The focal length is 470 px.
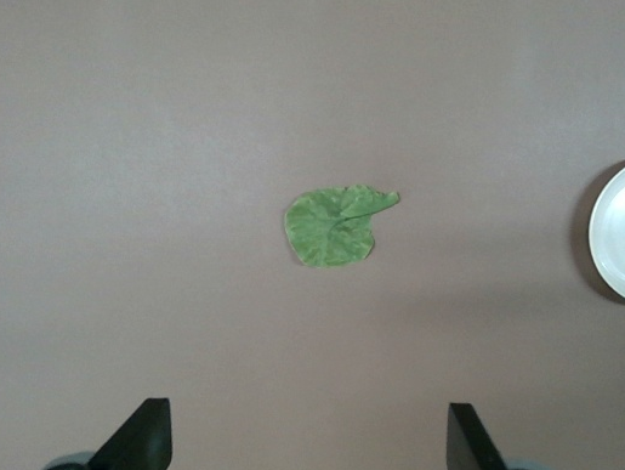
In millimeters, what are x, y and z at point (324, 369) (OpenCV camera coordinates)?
(17, 183, 633)

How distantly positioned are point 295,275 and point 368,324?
0.388 feet

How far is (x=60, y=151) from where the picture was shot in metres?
0.63

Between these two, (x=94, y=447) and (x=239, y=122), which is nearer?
(x=239, y=122)

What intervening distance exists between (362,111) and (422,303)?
26.4 cm

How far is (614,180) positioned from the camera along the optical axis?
0.57m

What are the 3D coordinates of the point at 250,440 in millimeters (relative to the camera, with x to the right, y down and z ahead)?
(-85, 283, 645)

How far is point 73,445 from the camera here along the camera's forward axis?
0.66m

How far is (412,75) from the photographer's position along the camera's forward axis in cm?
60.0

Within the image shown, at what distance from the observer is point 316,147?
2.008 feet

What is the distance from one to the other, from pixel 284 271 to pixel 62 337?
0.31 meters

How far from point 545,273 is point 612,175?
0.509 ft

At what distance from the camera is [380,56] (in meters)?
0.60

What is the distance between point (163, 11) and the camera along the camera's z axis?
610 mm

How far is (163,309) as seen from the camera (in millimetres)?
637

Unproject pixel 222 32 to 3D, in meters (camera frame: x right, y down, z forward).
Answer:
(-0.113, -0.256, 0.608)

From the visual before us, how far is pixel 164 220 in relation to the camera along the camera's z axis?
0.63m

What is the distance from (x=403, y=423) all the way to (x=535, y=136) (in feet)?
1.39

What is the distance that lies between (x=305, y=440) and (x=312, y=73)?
1.609 ft

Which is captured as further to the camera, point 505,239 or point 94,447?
point 94,447
